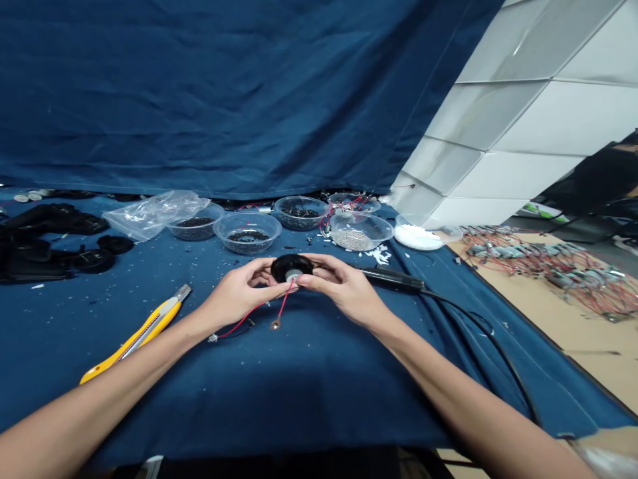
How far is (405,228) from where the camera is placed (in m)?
0.582

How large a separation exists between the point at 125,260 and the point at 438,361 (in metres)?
0.510

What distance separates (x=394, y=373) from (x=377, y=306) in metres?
0.139

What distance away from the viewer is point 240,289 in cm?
23.3

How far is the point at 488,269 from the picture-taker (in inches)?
20.73

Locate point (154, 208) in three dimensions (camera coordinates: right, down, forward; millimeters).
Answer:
(-393, -101, 435)

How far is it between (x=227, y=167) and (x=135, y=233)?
302mm

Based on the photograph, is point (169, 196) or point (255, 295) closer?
point (255, 295)

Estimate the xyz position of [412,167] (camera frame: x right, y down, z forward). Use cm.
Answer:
(25.2, -26.8, 64.8)

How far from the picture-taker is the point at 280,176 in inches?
21.26

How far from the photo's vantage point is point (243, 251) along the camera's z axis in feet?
1.370

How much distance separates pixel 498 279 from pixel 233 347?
0.540 meters

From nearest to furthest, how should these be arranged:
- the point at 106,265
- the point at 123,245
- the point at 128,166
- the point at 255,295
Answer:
the point at 255,295
the point at 106,265
the point at 123,245
the point at 128,166

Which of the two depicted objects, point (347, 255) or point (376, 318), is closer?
point (376, 318)

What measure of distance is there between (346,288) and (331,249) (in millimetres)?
236

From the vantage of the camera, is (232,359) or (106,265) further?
(106,265)

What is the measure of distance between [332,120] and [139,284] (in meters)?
0.578

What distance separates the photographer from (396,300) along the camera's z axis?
40.9 cm

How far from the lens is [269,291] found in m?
0.238

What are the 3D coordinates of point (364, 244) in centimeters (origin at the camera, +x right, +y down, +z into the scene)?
(10.1, 1.7, 51.5)

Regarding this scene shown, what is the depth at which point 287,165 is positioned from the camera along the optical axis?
0.514 meters

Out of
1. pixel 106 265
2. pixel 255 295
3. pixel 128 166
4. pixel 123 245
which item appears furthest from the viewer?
pixel 128 166

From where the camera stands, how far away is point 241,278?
0.241 metres
